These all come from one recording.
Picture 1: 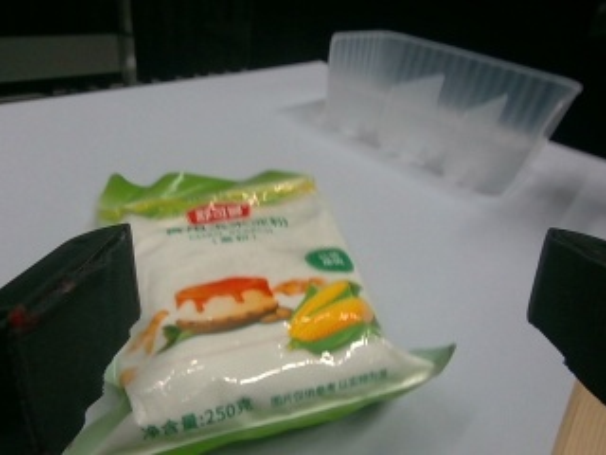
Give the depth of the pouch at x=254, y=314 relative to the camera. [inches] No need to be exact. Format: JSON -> {"answer_in": 7}
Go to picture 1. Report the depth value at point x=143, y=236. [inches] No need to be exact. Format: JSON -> {"answer_in": 9}
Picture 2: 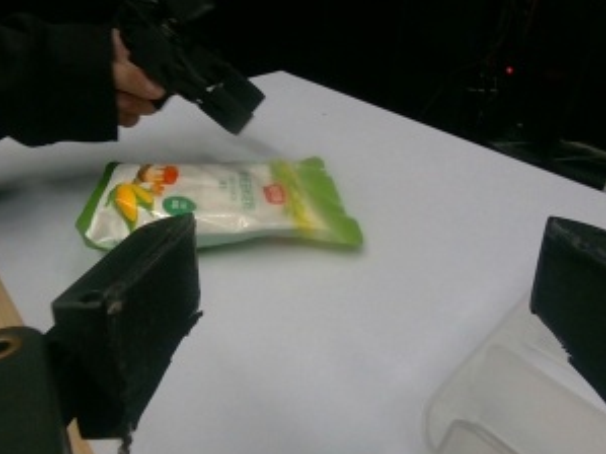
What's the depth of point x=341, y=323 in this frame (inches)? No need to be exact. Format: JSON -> {"answer_in": 12}
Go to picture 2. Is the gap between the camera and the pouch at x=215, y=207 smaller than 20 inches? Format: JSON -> {"answer": true}
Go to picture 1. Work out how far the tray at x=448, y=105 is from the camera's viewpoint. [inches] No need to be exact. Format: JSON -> {"answer_in": 20}
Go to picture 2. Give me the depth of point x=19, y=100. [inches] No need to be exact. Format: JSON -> {"answer_in": 14}
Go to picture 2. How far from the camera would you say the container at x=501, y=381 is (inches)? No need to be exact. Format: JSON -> {"answer_in": 9}
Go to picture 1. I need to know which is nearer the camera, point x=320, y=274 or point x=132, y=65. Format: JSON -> {"answer": "point x=320, y=274"}
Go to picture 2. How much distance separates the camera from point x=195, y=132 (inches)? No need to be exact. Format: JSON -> {"answer_in": 22}
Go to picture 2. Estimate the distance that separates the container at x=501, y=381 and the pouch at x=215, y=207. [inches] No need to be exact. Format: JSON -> {"answer_in": 9}
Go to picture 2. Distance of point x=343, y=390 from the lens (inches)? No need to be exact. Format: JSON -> {"answer_in": 10}
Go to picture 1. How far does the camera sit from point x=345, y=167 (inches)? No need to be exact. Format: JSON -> {"answer_in": 15}
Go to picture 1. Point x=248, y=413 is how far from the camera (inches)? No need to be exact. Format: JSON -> {"answer_in": 6}
